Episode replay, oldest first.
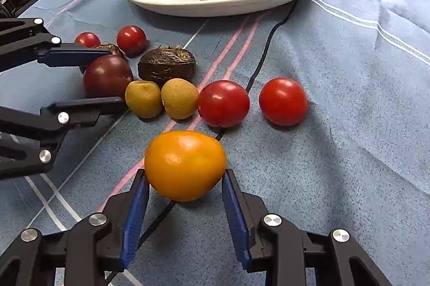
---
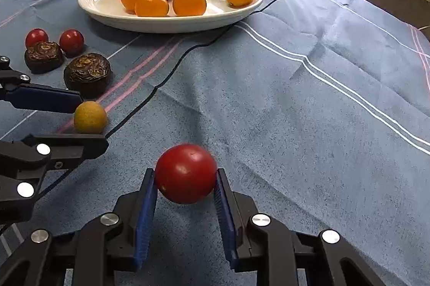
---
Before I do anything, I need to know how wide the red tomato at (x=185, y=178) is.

Around 0.030 meters across.

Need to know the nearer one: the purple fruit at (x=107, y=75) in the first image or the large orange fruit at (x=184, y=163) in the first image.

The closer one is the large orange fruit.

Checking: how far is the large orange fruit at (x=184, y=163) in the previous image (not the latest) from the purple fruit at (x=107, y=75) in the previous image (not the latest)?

That's roughly 0.096 meters.

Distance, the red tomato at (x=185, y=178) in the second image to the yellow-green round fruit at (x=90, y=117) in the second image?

They're about 0.087 meters apart.

